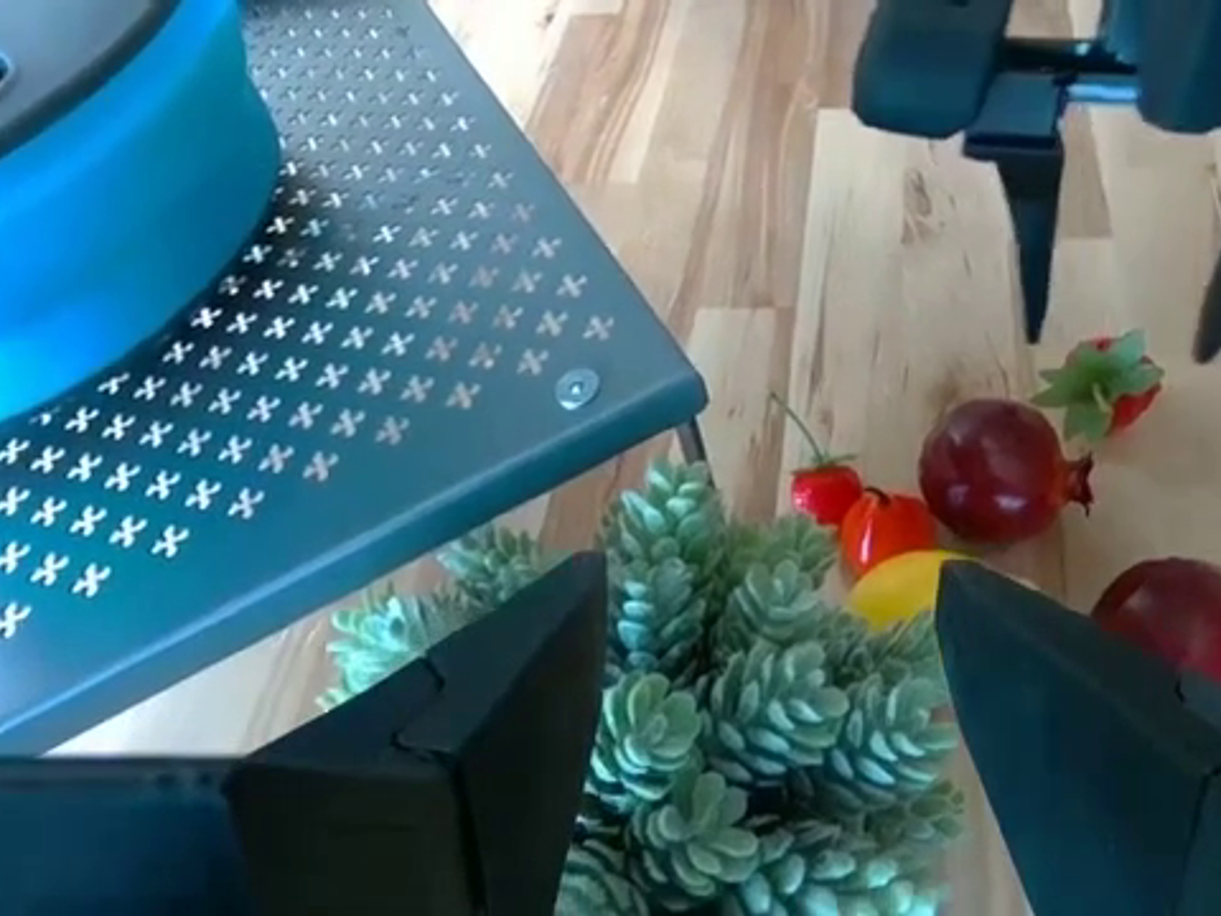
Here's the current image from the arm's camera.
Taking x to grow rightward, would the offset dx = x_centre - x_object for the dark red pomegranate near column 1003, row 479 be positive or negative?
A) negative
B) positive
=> A
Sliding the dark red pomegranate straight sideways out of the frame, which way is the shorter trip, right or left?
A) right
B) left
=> A
